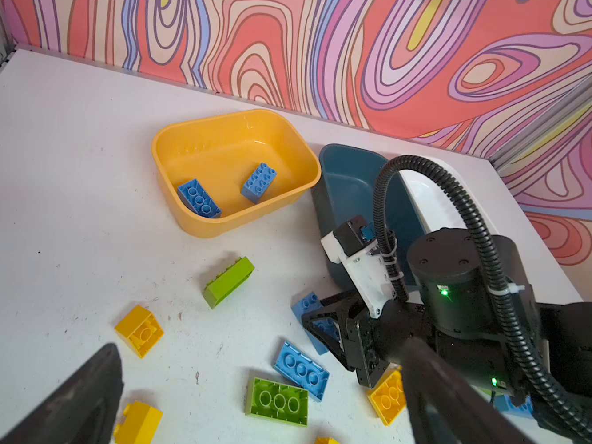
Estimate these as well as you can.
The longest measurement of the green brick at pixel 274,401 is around 69 millimetres.
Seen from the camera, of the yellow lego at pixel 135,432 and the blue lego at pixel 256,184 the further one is the blue lego.
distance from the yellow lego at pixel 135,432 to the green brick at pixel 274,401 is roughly 139 millimetres
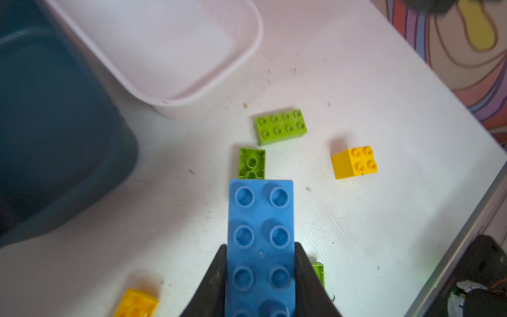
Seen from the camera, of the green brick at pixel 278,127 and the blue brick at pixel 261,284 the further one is the green brick.
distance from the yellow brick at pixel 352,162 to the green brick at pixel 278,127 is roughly 97 millimetres
